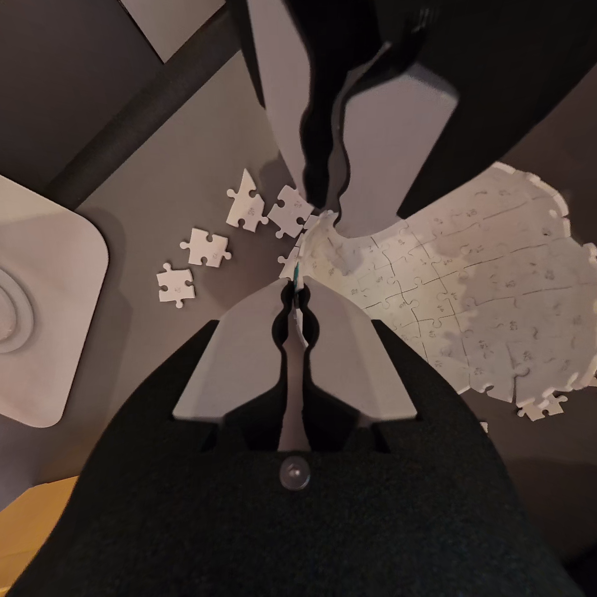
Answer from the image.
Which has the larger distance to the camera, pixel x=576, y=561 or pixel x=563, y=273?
Pixel x=576, y=561 is further away.

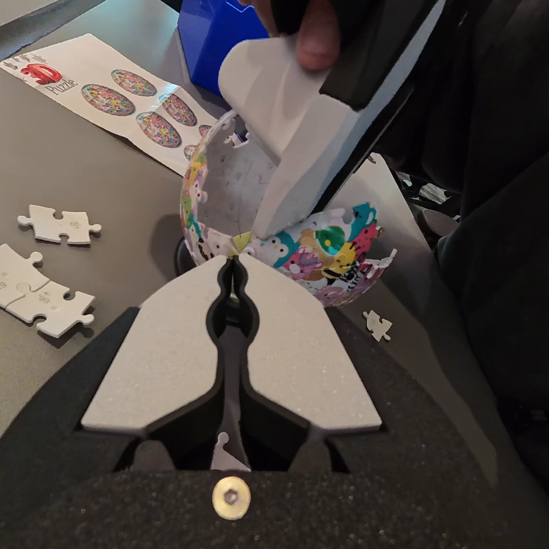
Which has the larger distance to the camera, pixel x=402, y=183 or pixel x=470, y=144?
Pixel x=402, y=183 is further away.

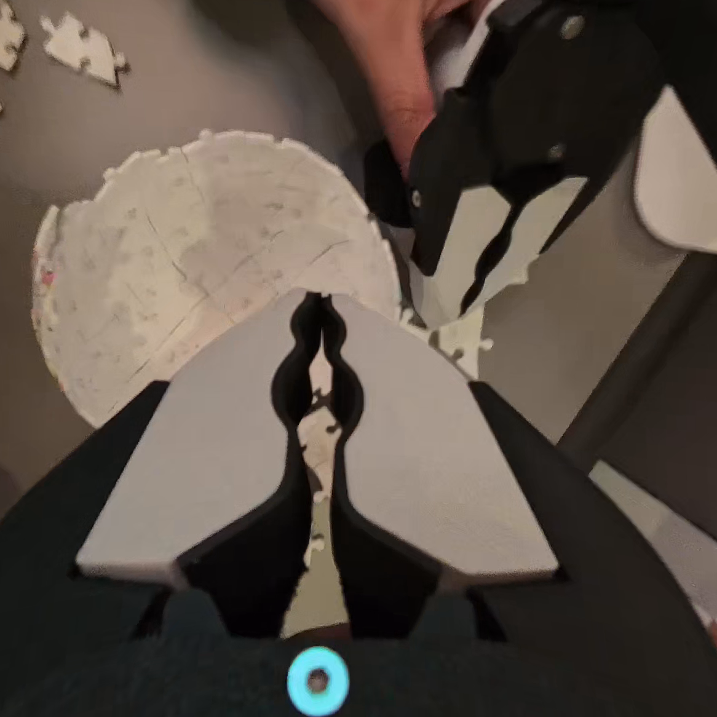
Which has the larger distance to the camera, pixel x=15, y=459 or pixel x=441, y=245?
Pixel x=15, y=459 is further away.

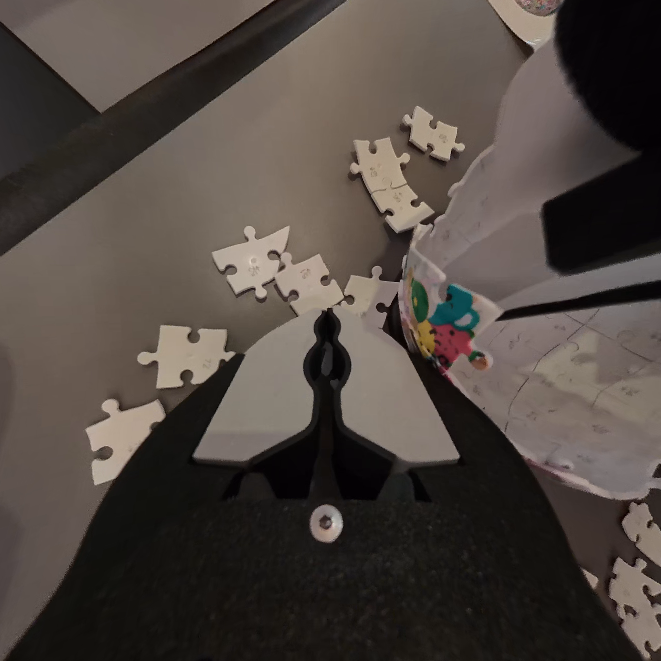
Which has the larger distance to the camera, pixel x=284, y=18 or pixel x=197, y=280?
Pixel x=284, y=18 is further away.

